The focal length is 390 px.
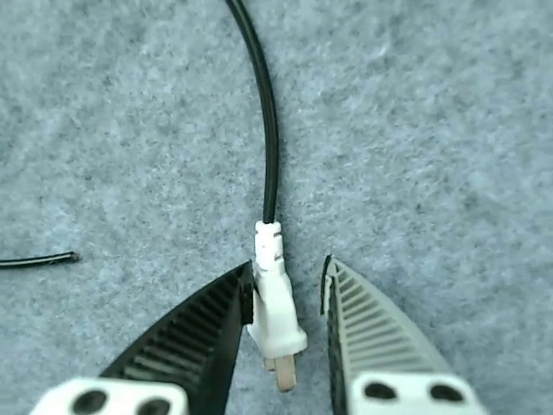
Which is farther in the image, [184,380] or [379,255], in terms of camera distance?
[379,255]

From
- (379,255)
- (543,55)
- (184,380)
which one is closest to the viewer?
(184,380)

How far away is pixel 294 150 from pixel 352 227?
3.0 cm

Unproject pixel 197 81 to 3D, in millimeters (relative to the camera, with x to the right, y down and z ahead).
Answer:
(-23, -37, 114)

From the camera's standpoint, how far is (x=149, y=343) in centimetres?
8.9

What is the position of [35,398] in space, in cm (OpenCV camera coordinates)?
(-10.3, 8.1, 16.6)

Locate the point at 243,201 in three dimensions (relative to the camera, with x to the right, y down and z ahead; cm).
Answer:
(-1.1, -0.2, 12.5)

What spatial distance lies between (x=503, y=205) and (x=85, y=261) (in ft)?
0.455

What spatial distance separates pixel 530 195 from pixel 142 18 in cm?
12.2

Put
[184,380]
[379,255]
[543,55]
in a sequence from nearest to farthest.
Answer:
[184,380] < [543,55] < [379,255]

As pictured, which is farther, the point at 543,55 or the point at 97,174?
the point at 97,174

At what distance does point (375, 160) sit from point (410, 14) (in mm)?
39

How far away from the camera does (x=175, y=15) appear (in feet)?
0.359

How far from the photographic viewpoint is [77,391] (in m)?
0.071

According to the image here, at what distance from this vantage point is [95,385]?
73 millimetres

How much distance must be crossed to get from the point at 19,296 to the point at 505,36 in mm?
182

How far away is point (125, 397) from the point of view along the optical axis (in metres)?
0.071

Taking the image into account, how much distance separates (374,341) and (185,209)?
0.072 m

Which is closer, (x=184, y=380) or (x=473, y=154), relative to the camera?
(x=184, y=380)

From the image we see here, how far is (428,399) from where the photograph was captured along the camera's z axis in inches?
2.81

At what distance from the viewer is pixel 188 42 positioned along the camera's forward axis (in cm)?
11.1

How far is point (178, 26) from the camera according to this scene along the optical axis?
110 millimetres

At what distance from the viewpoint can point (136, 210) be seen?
13.0 centimetres
